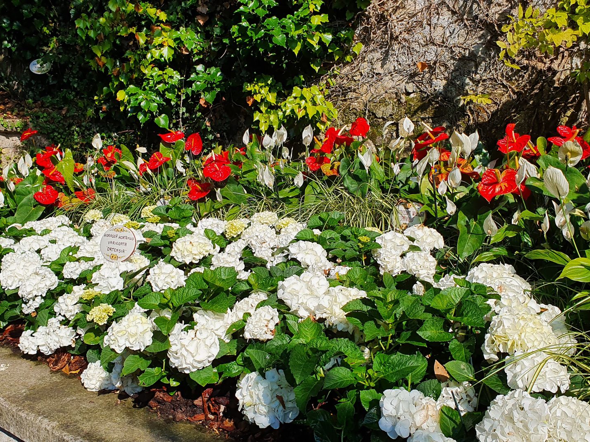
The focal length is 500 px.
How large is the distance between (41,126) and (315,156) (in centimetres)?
301

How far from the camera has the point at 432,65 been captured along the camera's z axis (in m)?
3.87

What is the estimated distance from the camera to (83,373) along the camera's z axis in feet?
5.94

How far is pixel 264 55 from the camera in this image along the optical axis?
4193mm

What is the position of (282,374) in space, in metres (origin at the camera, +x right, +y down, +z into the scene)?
(-0.03, 0.44, 1.45)

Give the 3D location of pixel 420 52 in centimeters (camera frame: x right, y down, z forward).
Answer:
(99, -133, 394)

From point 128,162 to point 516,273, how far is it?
243 cm

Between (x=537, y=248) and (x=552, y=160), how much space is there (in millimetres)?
352

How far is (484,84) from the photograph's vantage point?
362cm

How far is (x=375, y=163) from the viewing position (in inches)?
107

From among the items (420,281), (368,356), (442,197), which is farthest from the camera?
(442,197)

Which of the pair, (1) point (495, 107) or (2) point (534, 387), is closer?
(2) point (534, 387)

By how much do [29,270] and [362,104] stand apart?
9.46ft

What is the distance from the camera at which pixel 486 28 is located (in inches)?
144

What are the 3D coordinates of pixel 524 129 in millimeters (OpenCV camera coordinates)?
(1592, -639, 3434)

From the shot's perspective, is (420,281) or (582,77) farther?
(582,77)

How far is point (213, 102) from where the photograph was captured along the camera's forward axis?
15.4ft

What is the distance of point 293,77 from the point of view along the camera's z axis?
14.0ft

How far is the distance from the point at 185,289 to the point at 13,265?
3.30 ft

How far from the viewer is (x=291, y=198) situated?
2848mm

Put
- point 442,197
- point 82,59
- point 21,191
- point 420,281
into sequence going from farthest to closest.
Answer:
1. point 82,59
2. point 21,191
3. point 442,197
4. point 420,281

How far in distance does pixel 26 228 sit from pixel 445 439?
2556 mm
